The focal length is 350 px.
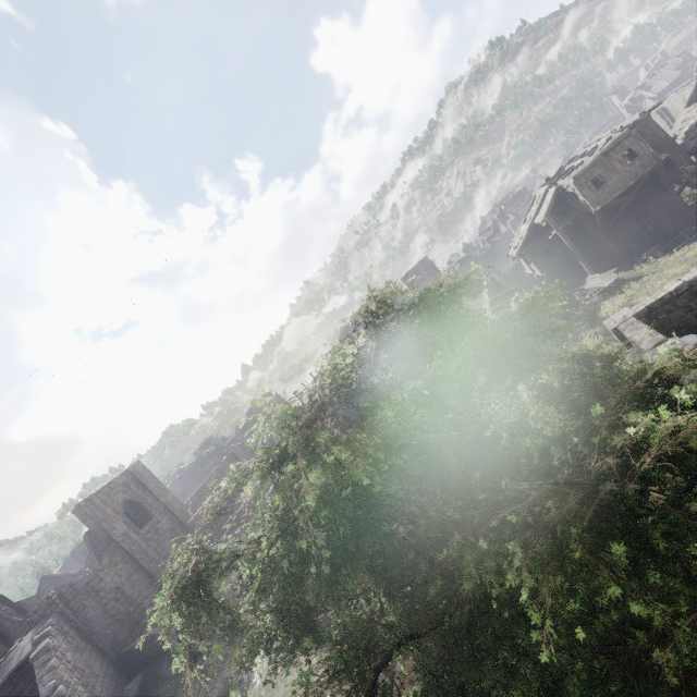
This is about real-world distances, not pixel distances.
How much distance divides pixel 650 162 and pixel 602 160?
308cm

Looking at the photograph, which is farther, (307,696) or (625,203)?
(625,203)

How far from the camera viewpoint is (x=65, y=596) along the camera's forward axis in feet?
76.5

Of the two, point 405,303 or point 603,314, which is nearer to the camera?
point 405,303

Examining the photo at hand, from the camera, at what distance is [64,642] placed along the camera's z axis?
20.4 meters

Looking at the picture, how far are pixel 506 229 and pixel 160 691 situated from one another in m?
85.2

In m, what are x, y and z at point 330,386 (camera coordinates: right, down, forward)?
(-0.17, 0.35, 3.24)

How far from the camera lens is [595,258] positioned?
3341 cm

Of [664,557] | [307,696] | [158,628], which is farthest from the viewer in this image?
[158,628]

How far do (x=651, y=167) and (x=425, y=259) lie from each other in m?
36.3

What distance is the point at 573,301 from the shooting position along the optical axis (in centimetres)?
3045

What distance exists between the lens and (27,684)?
826 inches

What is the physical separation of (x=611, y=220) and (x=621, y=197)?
2.00 meters

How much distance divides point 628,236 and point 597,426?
33944 millimetres

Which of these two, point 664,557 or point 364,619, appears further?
point 364,619

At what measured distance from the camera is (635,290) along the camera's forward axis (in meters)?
23.9

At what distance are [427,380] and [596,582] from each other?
284cm

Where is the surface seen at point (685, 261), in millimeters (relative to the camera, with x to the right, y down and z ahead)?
(21883, -5621, 22625)

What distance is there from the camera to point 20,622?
26.0m

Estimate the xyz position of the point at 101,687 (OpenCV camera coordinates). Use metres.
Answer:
(-13.96, 19.19, 19.72)

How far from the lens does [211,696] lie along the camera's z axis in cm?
1727

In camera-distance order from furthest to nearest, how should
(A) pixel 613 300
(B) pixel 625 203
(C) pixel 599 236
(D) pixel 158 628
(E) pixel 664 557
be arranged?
(C) pixel 599 236
(B) pixel 625 203
(A) pixel 613 300
(D) pixel 158 628
(E) pixel 664 557

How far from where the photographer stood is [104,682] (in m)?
20.3
